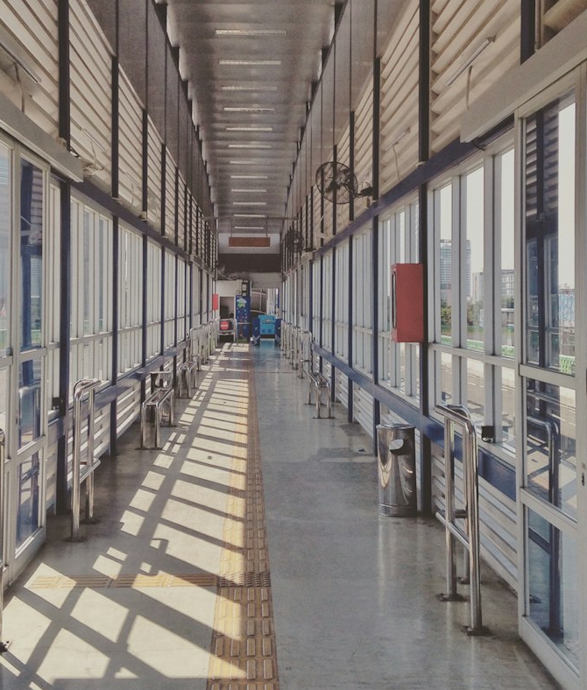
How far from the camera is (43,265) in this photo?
484 centimetres

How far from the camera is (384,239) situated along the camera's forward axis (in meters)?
7.81

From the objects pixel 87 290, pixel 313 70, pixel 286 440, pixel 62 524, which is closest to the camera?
pixel 62 524

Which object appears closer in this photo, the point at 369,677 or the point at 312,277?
the point at 369,677

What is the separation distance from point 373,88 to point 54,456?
4.72 metres

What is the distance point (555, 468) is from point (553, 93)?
1531mm

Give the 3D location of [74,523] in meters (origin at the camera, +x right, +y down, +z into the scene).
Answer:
(-1.42, 1.16, 4.70)

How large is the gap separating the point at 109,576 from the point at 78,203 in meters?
3.25

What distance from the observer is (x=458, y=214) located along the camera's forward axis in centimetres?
505

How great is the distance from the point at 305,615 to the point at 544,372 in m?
1.64

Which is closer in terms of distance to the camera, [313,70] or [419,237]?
[419,237]

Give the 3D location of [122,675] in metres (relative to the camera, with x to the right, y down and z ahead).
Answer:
(-0.69, 1.33, 2.92)

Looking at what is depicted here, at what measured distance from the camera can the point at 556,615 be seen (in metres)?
3.14

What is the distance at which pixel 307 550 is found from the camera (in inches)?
180

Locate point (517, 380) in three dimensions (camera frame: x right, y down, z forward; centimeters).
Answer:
(101, 16, 335)

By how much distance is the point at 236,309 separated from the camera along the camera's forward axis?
32.0 meters

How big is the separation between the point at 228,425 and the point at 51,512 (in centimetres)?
422

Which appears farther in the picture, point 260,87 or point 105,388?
point 260,87

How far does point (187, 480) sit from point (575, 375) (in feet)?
14.3

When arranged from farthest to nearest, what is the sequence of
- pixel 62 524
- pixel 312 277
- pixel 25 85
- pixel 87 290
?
1. pixel 312 277
2. pixel 87 290
3. pixel 62 524
4. pixel 25 85

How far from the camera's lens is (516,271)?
3.35 meters

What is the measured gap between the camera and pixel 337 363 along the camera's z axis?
10.4 meters

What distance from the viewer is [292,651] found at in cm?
318
